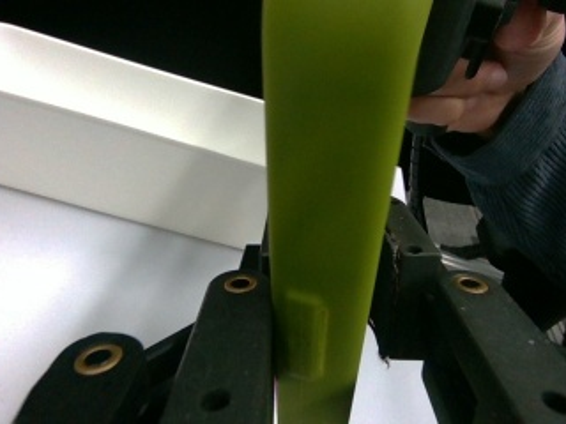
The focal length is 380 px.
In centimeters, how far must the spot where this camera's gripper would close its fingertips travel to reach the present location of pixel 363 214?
5.6

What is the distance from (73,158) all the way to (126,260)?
0.084 meters

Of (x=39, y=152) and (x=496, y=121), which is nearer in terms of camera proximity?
(x=496, y=121)

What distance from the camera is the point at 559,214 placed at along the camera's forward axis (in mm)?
249

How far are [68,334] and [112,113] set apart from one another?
0.654 ft

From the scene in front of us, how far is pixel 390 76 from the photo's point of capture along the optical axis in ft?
0.149

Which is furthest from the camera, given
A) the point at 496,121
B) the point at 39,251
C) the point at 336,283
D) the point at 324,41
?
the point at 39,251

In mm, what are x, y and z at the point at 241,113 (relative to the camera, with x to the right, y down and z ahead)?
(-36, -87, 341)

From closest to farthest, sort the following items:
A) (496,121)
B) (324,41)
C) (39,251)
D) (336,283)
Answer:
(324,41) → (336,283) → (496,121) → (39,251)

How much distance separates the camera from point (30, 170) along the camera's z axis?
0.968ft

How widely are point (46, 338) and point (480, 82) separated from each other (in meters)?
0.276

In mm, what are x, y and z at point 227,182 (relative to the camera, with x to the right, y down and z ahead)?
(-40, -21, 277)

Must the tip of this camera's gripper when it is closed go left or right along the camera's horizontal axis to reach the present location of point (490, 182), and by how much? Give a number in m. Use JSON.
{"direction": "right", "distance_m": 0.122}

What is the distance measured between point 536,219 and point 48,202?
0.369 m

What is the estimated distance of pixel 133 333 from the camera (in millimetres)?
251

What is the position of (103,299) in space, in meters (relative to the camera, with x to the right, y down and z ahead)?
(-0.122, 0.060, 0.263)

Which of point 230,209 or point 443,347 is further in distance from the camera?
point 230,209

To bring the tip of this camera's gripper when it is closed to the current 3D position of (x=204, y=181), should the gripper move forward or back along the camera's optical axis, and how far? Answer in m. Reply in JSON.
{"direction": "forward", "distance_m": 0.167}

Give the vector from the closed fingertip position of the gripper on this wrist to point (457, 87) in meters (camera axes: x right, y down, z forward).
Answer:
(0.062, -0.061, 0.052)

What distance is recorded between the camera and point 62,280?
0.267 meters

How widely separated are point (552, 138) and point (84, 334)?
30.8cm

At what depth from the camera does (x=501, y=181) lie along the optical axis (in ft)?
0.791

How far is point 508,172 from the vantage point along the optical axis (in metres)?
0.232

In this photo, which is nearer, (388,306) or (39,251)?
(388,306)

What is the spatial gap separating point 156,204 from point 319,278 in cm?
25.9

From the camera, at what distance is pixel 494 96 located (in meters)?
0.191

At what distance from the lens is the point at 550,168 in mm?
233
